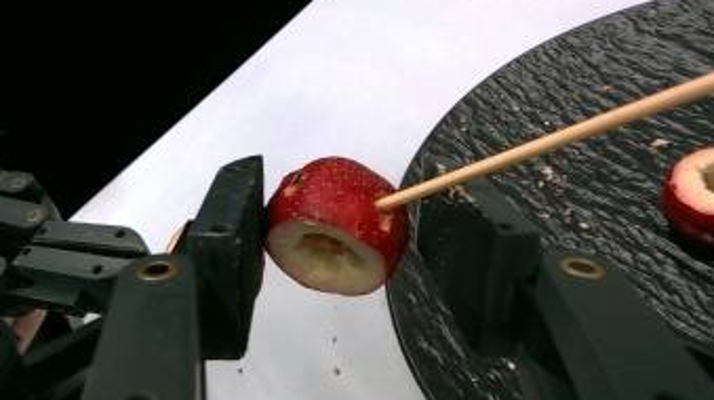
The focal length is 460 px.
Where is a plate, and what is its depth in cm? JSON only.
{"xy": [586, 188], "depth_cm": 17.4}
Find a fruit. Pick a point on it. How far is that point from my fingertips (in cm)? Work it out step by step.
Where the fingertips would meet: at (347, 196), depth ≈ 11.2 cm
Fruit: at (335, 238), depth ≈ 8.8 cm
Ahead = object depth - fingertip depth = 8.8 - 11.2 = -2.4 cm
Right of the fingertips ≈ -0.4 cm
Down from the fingertips ≈ 0.7 cm
Total distance = √(ahead² + right² + down²) = √((-2.4)² + (-0.4)² + 0.7²) = 2.5 cm
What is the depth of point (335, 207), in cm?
8.7
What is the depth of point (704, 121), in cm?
16.4
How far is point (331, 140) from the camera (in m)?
0.31
